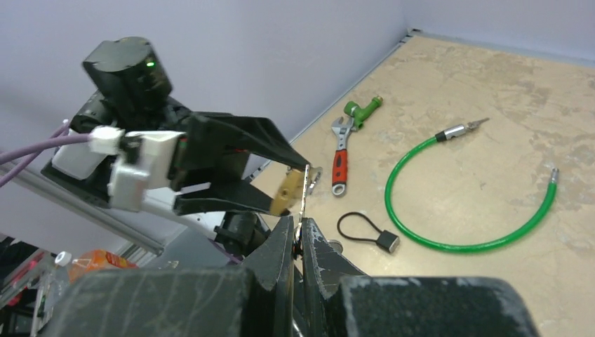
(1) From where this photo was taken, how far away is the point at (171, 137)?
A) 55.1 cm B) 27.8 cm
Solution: B
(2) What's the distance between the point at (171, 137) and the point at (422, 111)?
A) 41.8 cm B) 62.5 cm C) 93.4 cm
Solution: B
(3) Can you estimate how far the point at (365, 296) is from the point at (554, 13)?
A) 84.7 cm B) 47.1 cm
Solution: A
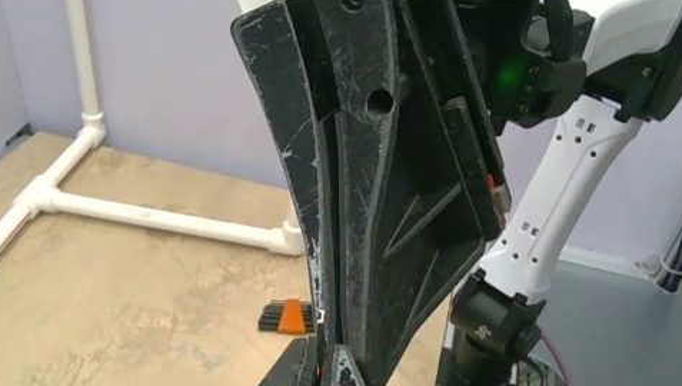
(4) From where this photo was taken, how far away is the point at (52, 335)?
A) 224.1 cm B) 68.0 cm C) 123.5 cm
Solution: B
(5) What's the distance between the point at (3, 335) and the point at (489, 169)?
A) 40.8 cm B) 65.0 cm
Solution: B
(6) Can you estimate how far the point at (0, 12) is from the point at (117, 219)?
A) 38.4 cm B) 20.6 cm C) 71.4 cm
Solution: A
